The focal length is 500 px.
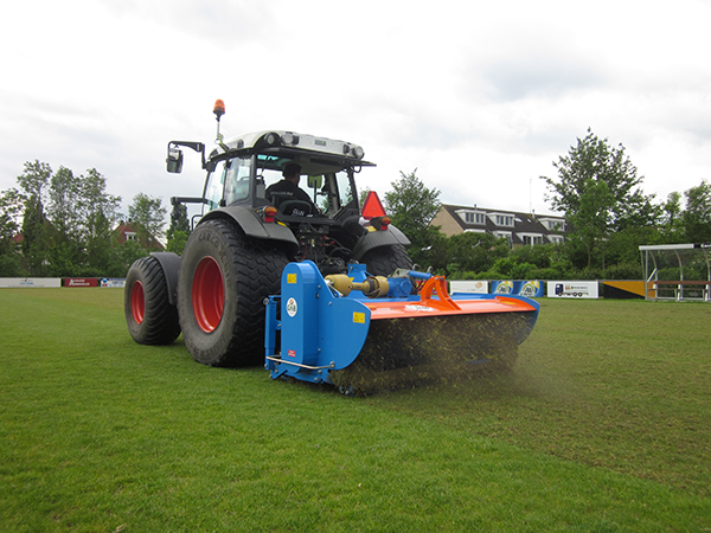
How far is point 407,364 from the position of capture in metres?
4.19

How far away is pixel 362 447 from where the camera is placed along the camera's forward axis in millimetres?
2764

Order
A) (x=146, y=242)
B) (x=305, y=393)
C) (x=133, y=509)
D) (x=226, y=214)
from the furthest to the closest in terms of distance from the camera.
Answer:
(x=146, y=242), (x=226, y=214), (x=305, y=393), (x=133, y=509)

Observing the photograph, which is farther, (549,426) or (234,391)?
(234,391)

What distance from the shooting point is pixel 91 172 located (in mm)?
54594

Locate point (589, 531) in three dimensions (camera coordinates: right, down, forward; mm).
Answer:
(891, 1008, 1887)

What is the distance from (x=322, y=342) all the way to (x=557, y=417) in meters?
1.82

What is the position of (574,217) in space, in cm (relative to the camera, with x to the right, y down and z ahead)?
(1239, -279, 2809)

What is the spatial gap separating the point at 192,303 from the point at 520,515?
175 inches

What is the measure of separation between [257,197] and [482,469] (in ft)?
12.7

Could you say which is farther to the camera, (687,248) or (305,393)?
(687,248)

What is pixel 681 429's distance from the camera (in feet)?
10.2

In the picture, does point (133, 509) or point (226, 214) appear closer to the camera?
point (133, 509)

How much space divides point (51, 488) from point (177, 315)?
4635 mm

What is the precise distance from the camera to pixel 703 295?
58.4ft

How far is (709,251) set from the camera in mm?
17453

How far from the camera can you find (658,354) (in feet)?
19.6

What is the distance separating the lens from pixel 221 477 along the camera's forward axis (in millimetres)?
2361

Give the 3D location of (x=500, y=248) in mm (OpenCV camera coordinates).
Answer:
(10674, -1351, 36438)

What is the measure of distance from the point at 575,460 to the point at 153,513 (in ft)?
6.76

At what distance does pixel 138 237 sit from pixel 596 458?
67.0 meters

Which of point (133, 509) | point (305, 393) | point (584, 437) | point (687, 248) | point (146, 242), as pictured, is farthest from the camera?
point (146, 242)

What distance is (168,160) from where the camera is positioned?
6.15 m
